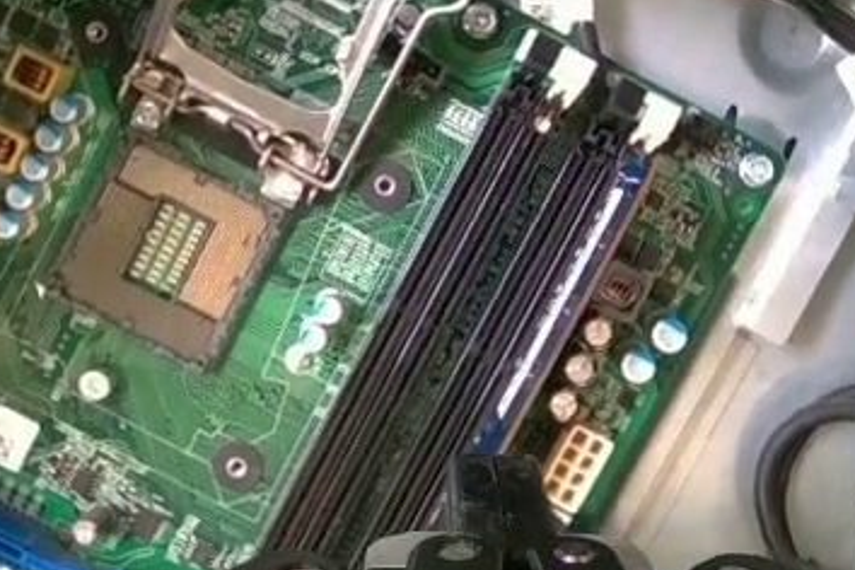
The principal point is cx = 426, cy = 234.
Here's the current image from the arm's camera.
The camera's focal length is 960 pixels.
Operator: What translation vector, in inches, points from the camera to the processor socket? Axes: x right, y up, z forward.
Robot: [-2.3, 0.0, 8.7]
